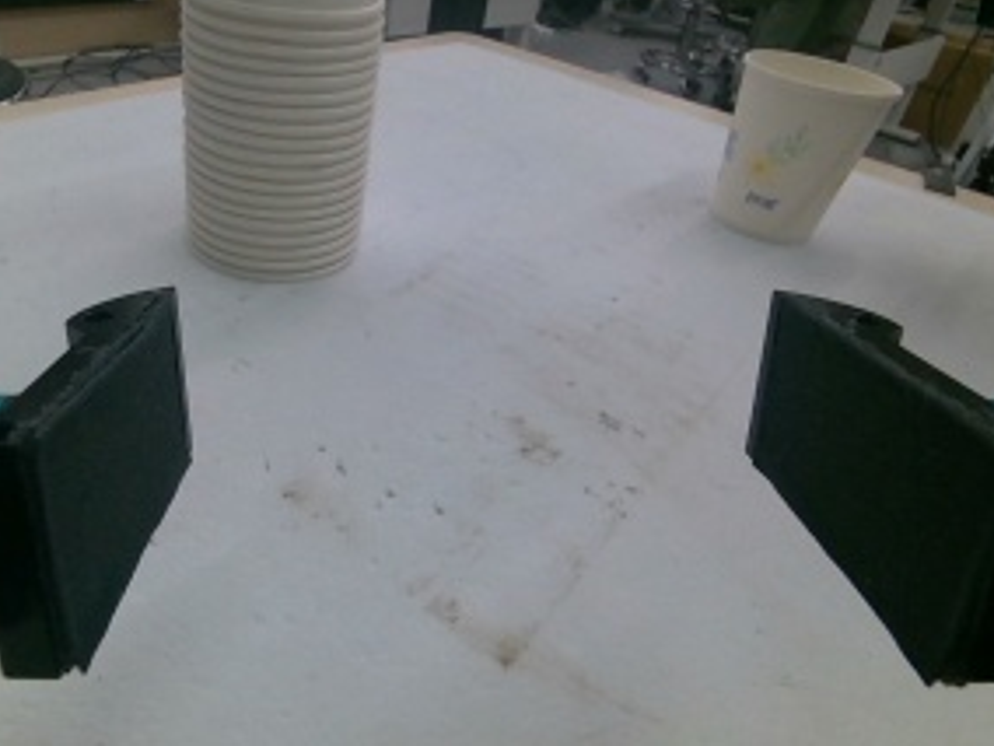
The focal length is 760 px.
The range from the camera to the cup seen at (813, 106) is 35 cm.
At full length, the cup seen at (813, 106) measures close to 9 cm.
